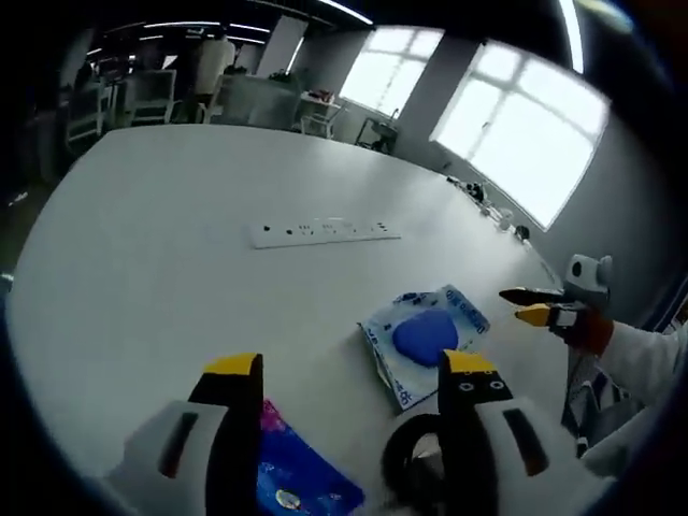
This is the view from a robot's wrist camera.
Is the spot at (427,288) more in the foreground than the spot at (533,283)? Write 1 for yes and 0 for no.
1
Is the spot at (326,401) more in the foreground than the spot at (231,241)? Write 1 for yes and 0 for no.
1
Is the spot at (233,112) more in the foreground than the spot at (321,371)? Write 1 for yes and 0 for no.
0
Q: distance between the spot at (233,112) and the spot at (533,283)? No need to be exact.
69 inches
i need the depth for the spot at (416,282)
No need to be exact.
14 inches
Distance, the spot at (321,371) to the spot at (231,241)? No need to be exact.
8 inches
